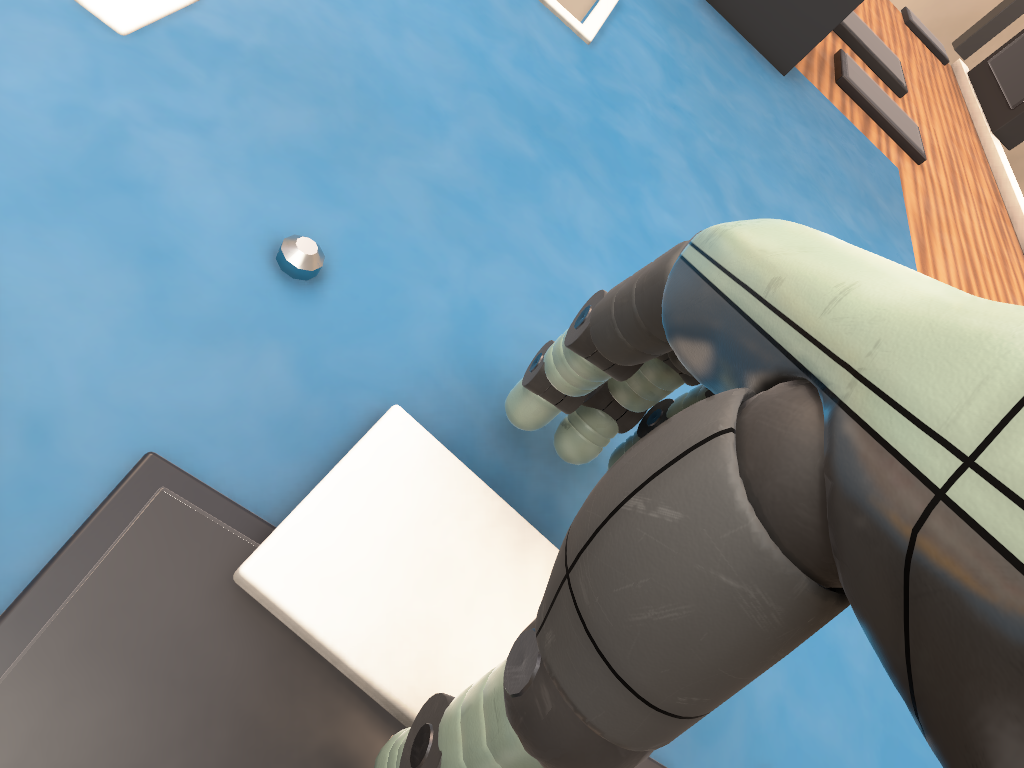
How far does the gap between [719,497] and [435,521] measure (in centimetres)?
14.2

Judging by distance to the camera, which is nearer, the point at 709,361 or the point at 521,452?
the point at 709,361

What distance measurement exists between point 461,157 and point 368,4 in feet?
0.33

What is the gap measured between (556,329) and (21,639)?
0.22 metres

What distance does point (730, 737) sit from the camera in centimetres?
25.7

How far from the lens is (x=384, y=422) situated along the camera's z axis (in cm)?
22.7

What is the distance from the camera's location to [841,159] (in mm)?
689

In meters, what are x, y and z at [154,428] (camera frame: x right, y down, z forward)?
(-0.101, 0.013, 0.194)

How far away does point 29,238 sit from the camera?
0.656 feet

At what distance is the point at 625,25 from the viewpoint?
0.54m

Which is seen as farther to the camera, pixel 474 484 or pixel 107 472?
pixel 474 484

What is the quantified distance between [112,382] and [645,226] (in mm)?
299

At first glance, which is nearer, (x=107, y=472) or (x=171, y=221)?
(x=107, y=472)

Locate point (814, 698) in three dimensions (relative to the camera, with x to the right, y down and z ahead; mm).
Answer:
(129, 134, 292)

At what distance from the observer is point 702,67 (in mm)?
590

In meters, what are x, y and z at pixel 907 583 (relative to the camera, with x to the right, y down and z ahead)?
(0.039, 0.020, 0.068)

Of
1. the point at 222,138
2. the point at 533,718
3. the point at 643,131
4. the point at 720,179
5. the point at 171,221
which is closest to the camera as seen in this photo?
the point at 533,718

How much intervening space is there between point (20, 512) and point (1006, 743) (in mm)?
195

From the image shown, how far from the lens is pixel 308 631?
177mm

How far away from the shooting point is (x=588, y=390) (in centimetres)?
21.7

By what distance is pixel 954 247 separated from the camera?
793 mm

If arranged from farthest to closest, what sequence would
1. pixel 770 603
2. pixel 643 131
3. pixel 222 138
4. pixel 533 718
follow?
pixel 643 131 > pixel 222 138 > pixel 533 718 > pixel 770 603

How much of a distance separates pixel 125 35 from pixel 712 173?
14.80 inches
